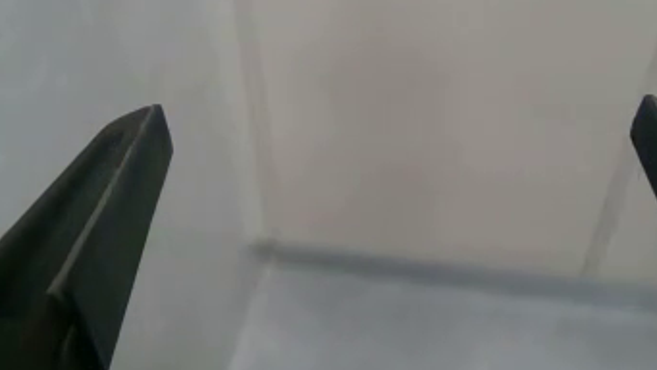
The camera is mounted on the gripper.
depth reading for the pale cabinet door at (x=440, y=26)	563 mm
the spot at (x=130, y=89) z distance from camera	452 mm
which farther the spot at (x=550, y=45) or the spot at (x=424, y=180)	the spot at (x=424, y=180)
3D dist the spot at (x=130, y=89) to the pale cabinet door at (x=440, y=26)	278 mm
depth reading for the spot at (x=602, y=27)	538 mm
